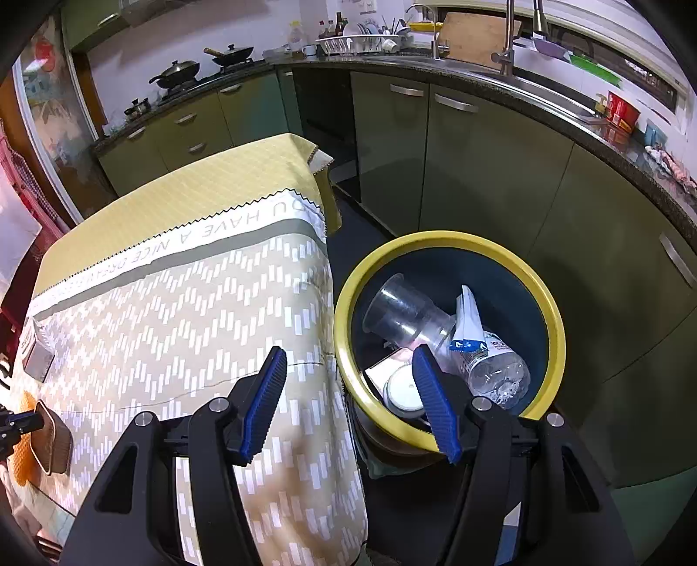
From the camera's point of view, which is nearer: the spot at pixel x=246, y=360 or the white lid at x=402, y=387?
the spot at pixel x=246, y=360
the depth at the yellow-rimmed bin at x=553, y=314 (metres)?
0.215 m
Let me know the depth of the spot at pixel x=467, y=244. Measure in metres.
0.286 m
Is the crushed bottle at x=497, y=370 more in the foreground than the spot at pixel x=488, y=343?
yes
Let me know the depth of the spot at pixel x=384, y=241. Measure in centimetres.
121.7 cm
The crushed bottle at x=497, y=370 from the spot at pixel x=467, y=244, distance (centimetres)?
14.7 cm
